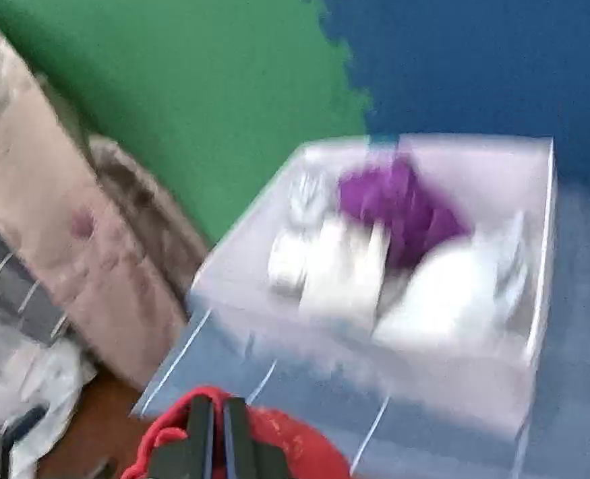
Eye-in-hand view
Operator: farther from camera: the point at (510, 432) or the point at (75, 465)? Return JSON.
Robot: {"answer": "point at (75, 465)"}
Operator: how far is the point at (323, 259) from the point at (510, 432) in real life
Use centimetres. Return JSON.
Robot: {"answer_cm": 23.4}
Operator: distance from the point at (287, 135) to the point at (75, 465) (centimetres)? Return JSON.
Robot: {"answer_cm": 109.4}
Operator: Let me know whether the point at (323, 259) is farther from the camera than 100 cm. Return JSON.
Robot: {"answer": false}
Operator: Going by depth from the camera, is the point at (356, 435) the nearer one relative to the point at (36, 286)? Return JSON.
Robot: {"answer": true}
